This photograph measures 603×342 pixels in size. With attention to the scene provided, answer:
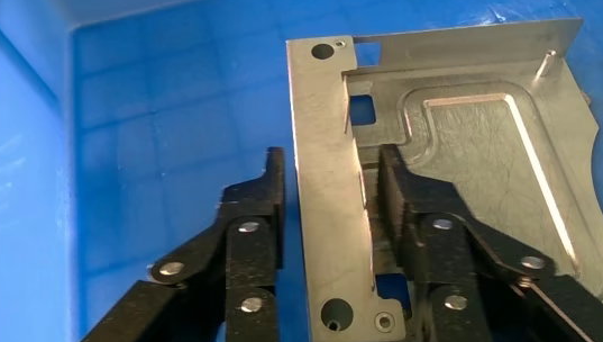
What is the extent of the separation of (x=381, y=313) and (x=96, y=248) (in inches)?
4.76

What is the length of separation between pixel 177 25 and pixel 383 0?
11.2cm

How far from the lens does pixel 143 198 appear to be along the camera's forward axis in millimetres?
210

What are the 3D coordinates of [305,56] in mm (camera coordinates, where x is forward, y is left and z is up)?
(196, -2, 46)

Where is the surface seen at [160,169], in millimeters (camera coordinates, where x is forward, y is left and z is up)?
(217, 63, 1)

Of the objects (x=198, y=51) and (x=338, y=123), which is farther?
(x=198, y=51)

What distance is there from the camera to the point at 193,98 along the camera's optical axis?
0.236 meters

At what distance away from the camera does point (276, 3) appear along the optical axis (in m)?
0.266

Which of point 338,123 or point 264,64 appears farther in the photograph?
point 264,64

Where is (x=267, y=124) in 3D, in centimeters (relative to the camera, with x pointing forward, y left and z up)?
(22.4, 1.6, 2.2)

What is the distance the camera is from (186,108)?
0.233 m

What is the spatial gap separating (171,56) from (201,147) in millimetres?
62

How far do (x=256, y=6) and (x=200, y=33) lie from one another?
1.37 inches

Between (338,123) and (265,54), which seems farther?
(265,54)

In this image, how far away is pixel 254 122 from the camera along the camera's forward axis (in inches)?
8.88

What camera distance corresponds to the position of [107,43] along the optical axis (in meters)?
0.261

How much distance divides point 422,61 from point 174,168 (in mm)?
117

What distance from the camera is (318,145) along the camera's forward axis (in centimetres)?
17.5

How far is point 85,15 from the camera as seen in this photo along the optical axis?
26.4 cm

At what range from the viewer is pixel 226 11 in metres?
0.266

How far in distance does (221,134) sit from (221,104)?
1.8cm
